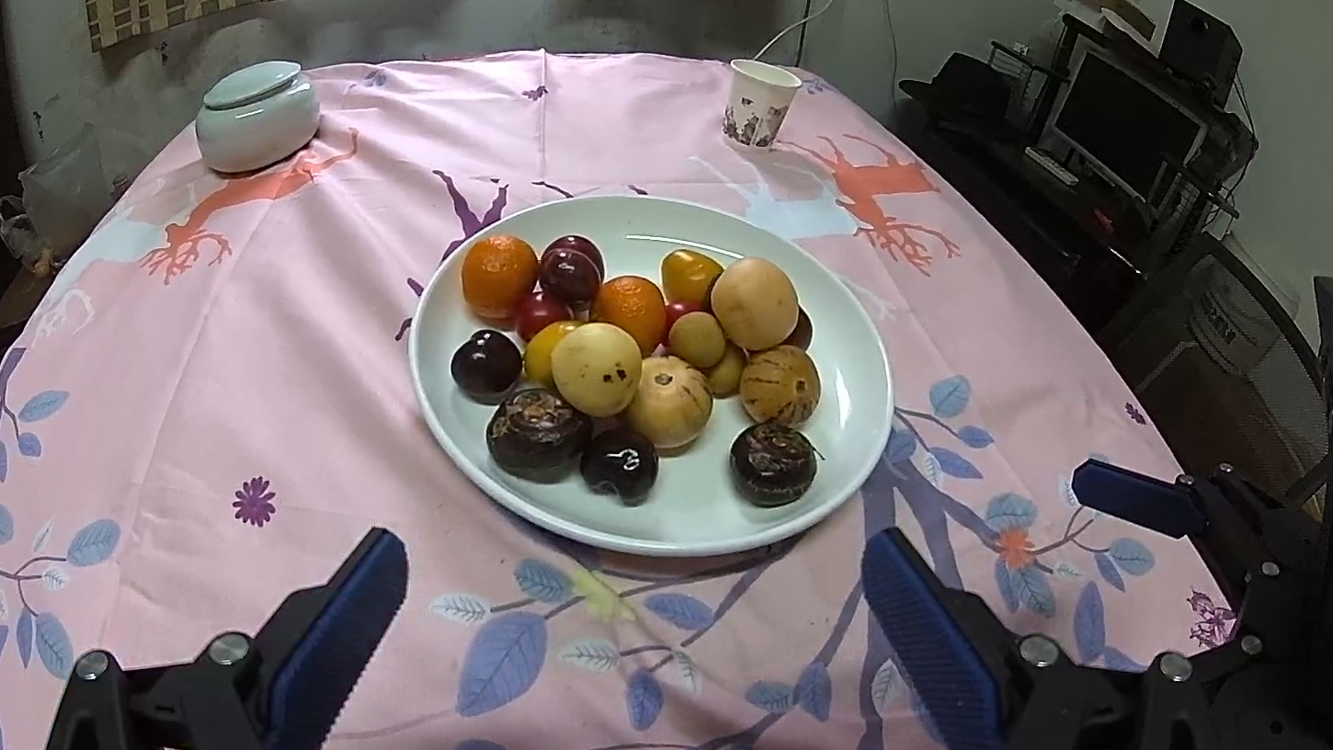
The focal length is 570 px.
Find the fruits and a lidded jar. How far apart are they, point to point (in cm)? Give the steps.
Fruits: at (632, 360), depth ≈ 24.0 cm
Lidded jar: at (256, 116), depth ≈ 40.6 cm
Offset across the image ≈ 42.5 cm
Depth offset = 40.6 - 24.0 = 16.6 cm
Straight-line distance = √(offset across the image² + depth offset²) = √(42.5² + 16.6²) = 45.6 cm
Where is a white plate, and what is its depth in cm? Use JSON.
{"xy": [853, 347], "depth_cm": 31.5}
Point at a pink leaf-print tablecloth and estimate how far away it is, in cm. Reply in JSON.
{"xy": [264, 357], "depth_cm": 28.6}
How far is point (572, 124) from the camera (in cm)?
52.9
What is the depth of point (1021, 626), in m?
0.216
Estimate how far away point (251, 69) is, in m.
0.415
